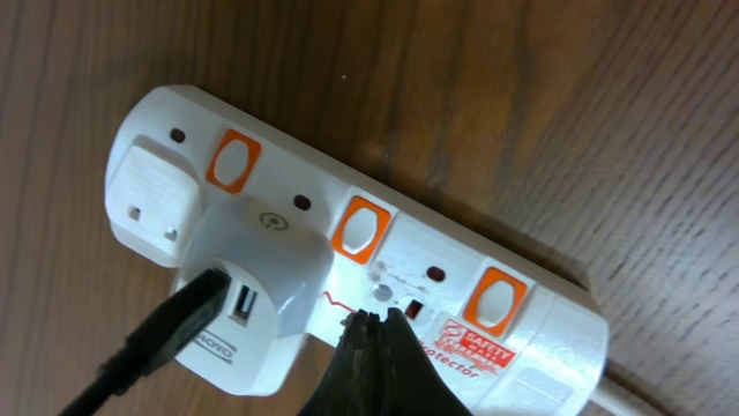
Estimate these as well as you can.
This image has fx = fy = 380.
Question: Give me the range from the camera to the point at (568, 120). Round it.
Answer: 13 cm.

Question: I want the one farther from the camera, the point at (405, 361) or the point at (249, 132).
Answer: The point at (249, 132).

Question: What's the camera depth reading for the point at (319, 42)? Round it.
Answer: 14 cm.

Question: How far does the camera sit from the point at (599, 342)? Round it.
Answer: 13 cm.

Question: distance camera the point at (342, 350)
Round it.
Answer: 8 cm.

